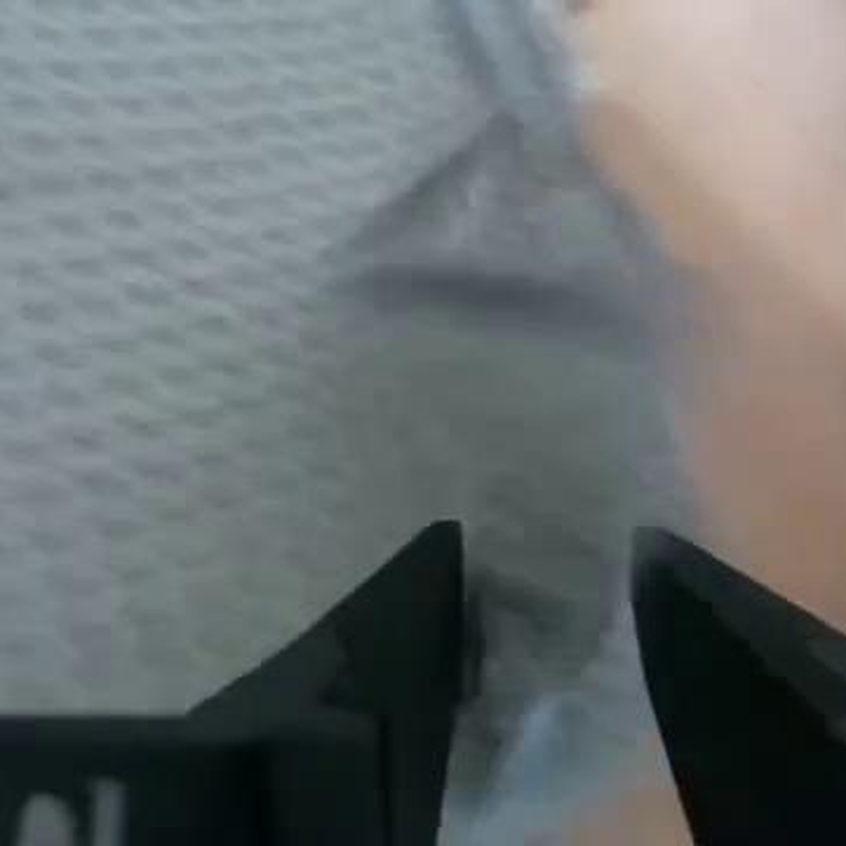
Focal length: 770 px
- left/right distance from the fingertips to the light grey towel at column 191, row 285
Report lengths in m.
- 0.059 m left.
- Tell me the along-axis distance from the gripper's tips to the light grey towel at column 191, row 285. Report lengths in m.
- About 0.030 m.
